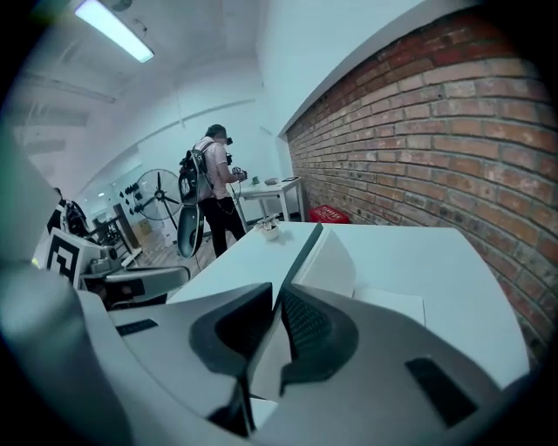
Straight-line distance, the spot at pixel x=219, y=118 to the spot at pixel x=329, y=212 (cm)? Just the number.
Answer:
216.4
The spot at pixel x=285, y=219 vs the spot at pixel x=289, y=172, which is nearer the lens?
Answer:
spot at pixel x=285, y=219
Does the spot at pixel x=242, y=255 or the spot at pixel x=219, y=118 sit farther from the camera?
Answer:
spot at pixel x=219, y=118
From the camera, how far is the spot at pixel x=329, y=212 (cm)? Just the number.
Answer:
105.4
